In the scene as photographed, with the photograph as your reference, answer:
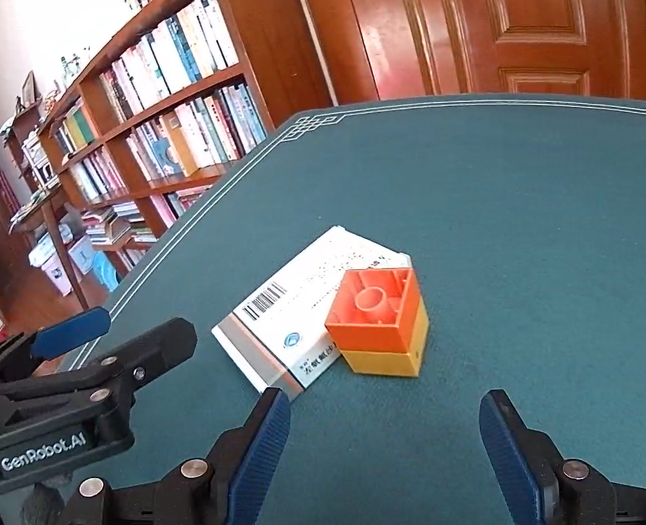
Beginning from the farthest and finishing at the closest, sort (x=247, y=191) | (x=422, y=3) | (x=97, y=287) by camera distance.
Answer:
1. (x=97, y=287)
2. (x=422, y=3)
3. (x=247, y=191)

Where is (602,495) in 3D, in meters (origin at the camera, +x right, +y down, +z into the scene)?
(0.057, 0.048, 0.050)

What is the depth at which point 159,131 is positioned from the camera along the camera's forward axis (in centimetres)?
106.6

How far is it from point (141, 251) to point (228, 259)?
5.320 feet

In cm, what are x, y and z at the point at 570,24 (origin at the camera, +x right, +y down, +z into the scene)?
(44.3, -47.9, 49.0)

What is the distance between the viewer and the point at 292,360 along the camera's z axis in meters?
0.17

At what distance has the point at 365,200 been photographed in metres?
0.29

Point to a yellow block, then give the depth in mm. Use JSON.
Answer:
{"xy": [384, 363], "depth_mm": 154}

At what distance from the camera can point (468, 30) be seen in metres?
0.61

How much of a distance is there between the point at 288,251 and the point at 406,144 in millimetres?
161

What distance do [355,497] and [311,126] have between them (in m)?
0.44

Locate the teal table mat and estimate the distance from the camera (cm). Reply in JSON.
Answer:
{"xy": [595, 250], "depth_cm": 16.8}

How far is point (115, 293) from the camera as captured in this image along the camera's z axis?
0.34m

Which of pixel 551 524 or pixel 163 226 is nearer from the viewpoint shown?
pixel 551 524

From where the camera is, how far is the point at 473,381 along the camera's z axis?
14.6 cm

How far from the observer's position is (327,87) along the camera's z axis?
0.88 meters

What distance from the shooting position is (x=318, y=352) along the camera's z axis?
0.570 feet

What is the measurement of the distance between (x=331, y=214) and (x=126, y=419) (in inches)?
8.71

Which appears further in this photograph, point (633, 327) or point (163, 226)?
point (163, 226)
